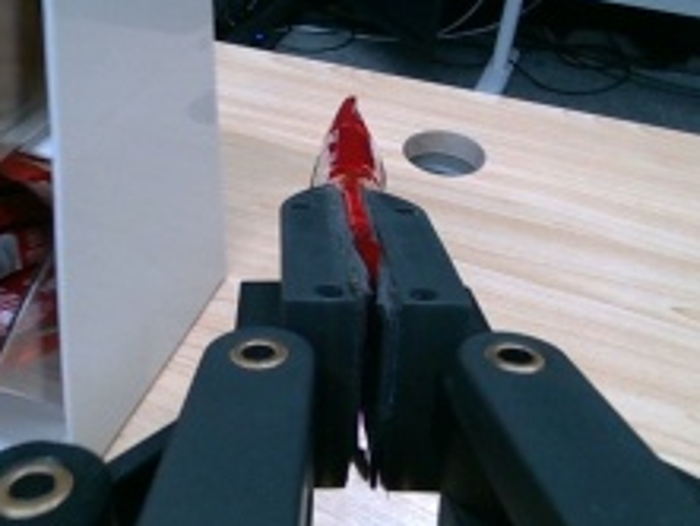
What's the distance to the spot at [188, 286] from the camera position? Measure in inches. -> Roughly 11.3 in.
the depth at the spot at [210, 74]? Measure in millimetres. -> Roughly 253 mm.
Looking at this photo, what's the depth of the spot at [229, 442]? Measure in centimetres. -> Roughly 6.1 cm.
